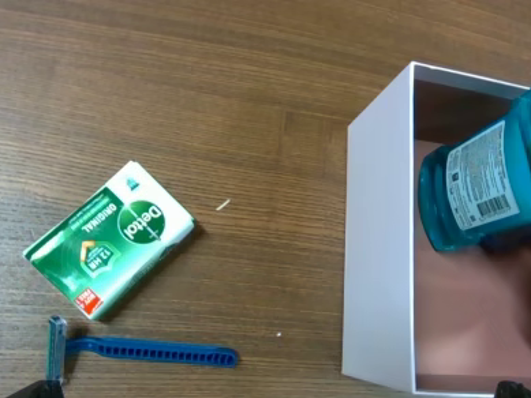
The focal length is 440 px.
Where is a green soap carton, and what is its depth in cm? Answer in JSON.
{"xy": [109, 243], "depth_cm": 26.3}
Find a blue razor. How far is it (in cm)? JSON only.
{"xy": [122, 348], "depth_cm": 27.6}
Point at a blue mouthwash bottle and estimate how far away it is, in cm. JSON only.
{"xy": [513, 179], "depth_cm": 25.2}
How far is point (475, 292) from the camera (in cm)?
35.0
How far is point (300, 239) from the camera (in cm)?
32.3
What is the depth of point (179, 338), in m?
0.29
